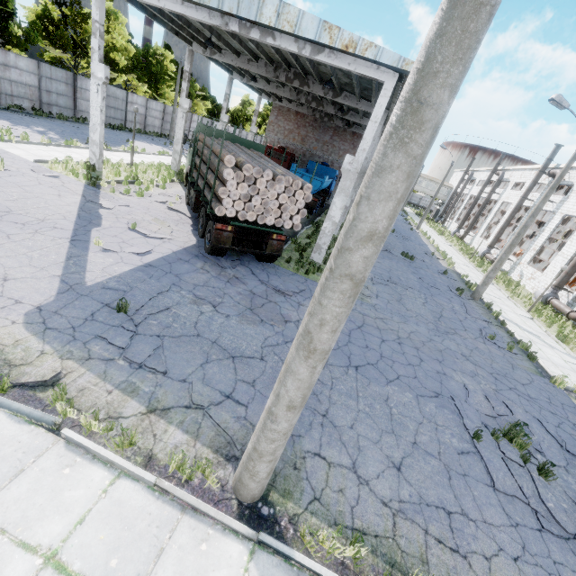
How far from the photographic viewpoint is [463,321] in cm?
1339

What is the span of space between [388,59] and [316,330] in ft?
39.0

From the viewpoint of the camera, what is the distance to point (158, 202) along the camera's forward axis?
1412 centimetres

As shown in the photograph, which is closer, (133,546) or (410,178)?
(410,178)

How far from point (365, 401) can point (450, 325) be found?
793 centimetres

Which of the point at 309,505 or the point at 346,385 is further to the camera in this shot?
the point at 346,385

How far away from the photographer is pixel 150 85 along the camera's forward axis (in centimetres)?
3650

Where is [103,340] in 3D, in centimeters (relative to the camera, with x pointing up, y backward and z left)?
(-104, -571, 367)

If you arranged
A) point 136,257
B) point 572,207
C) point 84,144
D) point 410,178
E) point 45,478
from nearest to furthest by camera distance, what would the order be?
point 410,178, point 45,478, point 136,257, point 84,144, point 572,207

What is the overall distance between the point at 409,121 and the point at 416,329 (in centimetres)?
1015

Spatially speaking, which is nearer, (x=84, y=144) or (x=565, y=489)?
(x=565, y=489)

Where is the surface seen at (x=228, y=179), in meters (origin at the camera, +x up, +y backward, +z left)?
(3.27, -8.70, 1.81)

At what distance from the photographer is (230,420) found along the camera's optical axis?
5.05 metres

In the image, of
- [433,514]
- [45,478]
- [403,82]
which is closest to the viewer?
[45,478]

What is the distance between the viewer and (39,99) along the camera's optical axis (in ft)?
76.7

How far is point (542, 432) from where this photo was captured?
25.6 ft

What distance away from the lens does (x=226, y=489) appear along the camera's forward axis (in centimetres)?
412

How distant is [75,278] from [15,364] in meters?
2.92

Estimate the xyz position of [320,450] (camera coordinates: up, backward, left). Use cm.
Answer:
(-291, -516, -59)

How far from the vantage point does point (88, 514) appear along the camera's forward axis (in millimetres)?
3418

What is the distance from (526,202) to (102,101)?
40.5m

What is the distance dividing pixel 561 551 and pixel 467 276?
63.3 feet

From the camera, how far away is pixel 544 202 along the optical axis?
584 inches
